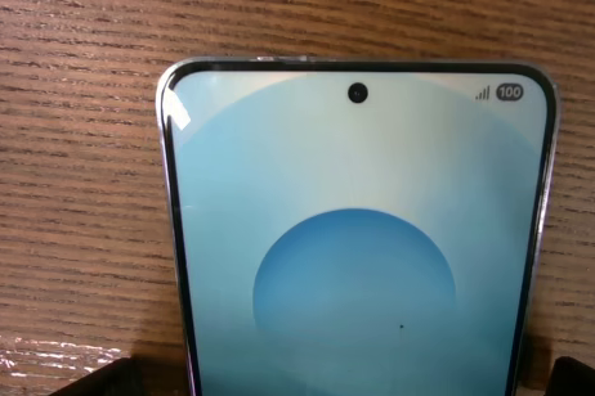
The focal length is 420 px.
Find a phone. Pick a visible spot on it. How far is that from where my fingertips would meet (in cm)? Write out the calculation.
Where the fingertips would meet: pixel (344, 380), depth ~ 9.5 cm
Phone: pixel (357, 171), depth ~ 8.1 cm
Forward = object depth - fingertip depth = 8.1 - 9.5 = -1.4 cm
Right of the fingertips ~ 0.3 cm
Down from the fingertips ~ -4.5 cm
Straight-line distance = sqrt(forward**2 + right**2 + down**2) = sqrt((-1.4)**2 + 0.3**2 + (-4.5)**2) = 4.7 cm
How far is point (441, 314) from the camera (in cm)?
9.0
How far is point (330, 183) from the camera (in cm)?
8.1
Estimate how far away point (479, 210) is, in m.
0.08
